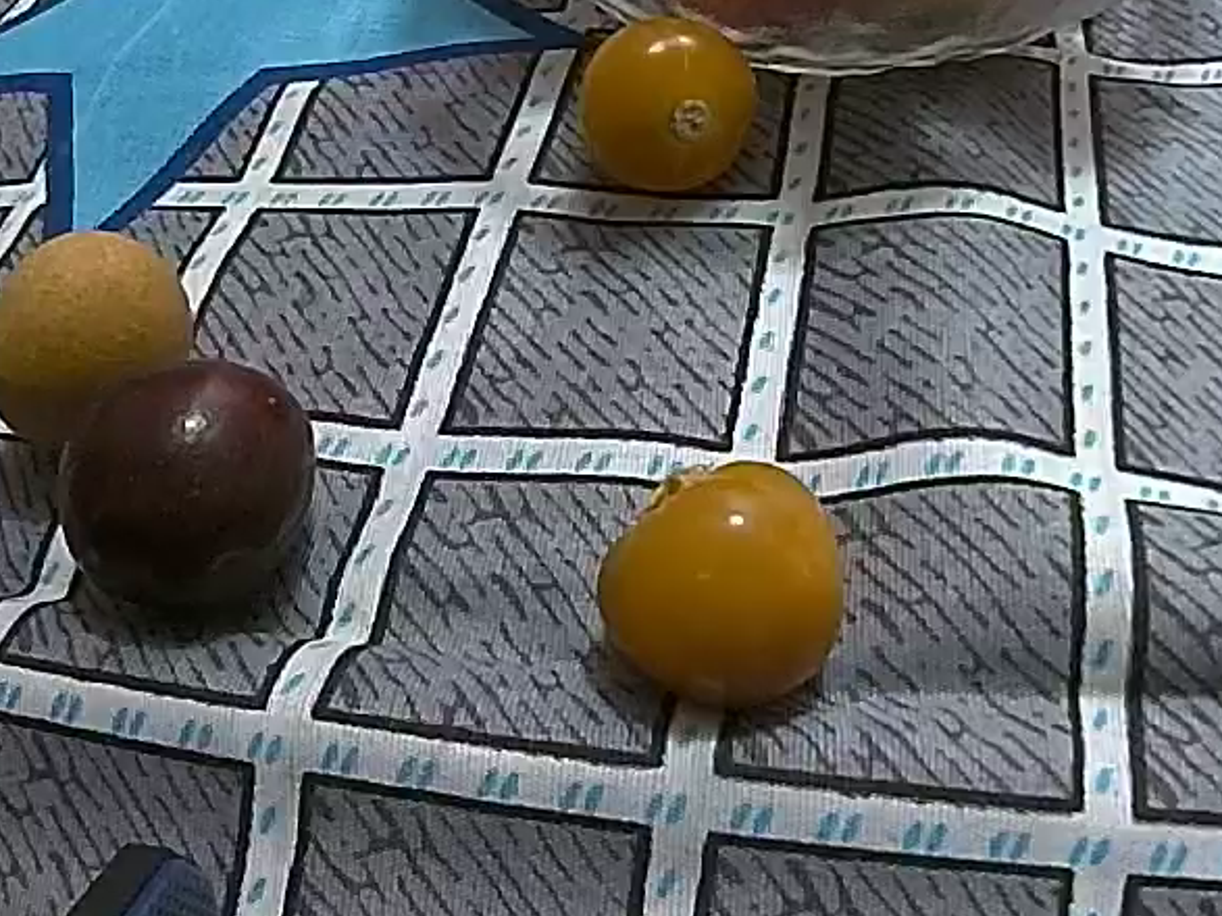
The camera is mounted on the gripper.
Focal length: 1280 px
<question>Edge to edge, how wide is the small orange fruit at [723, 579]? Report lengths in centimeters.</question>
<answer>About 2.3 cm</answer>
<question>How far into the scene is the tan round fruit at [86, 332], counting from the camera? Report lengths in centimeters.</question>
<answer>About 13.0 cm</answer>
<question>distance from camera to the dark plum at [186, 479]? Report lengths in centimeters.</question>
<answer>About 12.0 cm</answer>
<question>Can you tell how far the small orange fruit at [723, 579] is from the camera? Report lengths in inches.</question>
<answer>About 4.4 in</answer>
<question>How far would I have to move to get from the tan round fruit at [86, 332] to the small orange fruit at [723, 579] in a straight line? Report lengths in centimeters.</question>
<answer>About 7.9 cm</answer>
